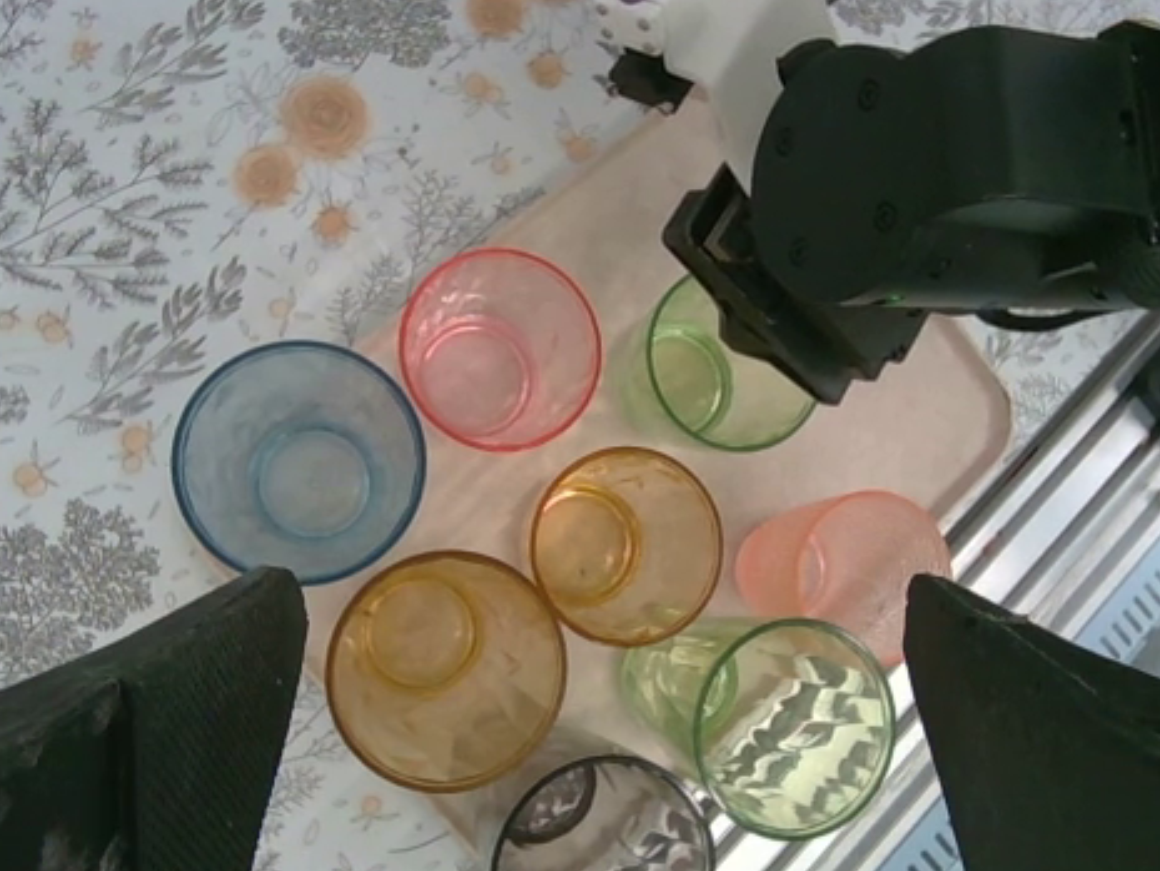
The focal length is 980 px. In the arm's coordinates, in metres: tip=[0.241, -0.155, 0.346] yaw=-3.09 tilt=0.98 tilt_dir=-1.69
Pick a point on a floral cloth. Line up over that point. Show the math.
Floral cloth: at (143, 123)
Going straight down, the gripper lands at: (469, 570)
Offset right in the image ≈ -0.142 m
Offset up in the image ≈ 0.208 m
Image right, in the arm's axes = (cos(yaw), sin(yaw)) = (cos(-3.09), sin(-3.09)) = (-0.999, -0.052)
Image up, in the arm's axes = (-sin(yaw), cos(yaw)) = (0.052, -0.999)
Move = offset right × image right + offset up × image up = -0.142 × (-0.999, -0.052) + 0.208 × (0.052, -0.999) = (0.153, -0.200) m
Goal = tip + move = (0.241, -0.155) + (0.153, -0.200) = (0.394, -0.355) m
Length of the move = √(0.153² + (-0.200)²) = 0.252 m
Lined up before moving (within 0.02 m)? 0.252 ≥ 0.02, so no
